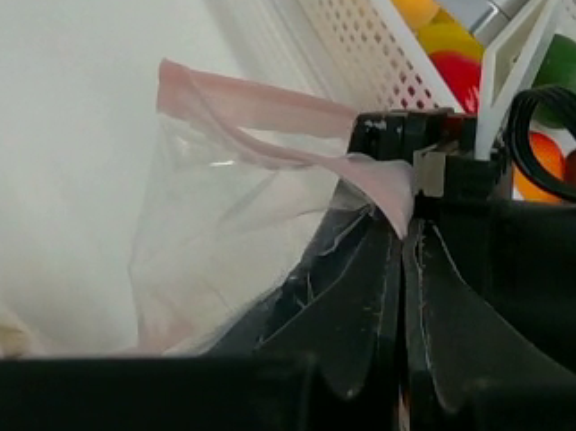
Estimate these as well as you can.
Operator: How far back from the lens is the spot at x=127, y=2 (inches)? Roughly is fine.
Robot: 18 inches
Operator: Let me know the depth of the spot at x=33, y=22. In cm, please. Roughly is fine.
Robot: 43 centimetres
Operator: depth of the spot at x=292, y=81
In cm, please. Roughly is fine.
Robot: 48 centimetres
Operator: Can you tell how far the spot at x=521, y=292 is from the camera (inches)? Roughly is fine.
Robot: 6 inches
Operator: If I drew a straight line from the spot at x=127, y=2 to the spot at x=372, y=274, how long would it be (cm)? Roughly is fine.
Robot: 39 centimetres
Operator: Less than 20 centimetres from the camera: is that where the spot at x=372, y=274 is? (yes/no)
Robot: Yes
